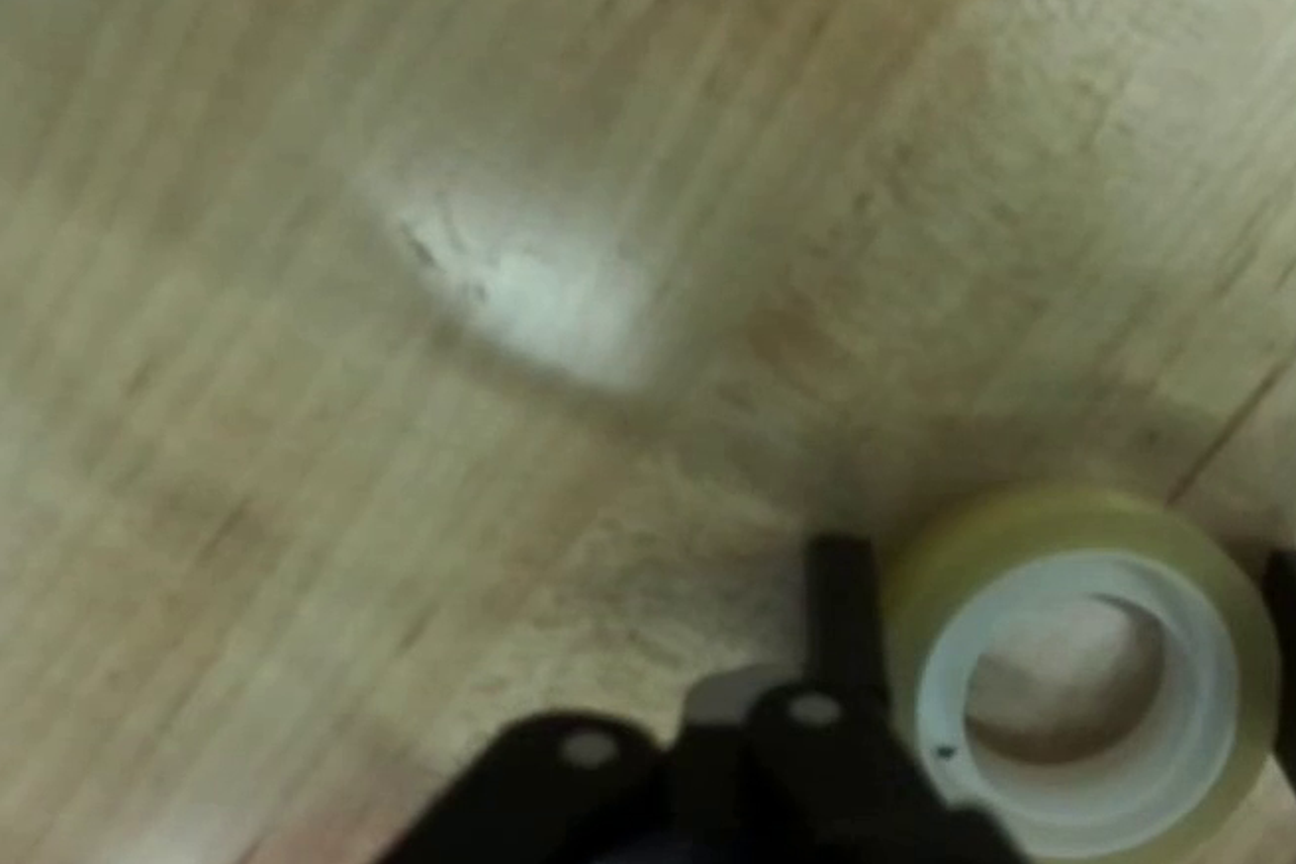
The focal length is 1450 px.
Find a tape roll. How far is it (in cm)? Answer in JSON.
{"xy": [1105, 813], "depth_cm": 16.4}
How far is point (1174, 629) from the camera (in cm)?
16.0
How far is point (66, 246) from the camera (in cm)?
14.4
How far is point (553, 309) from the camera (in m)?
0.15
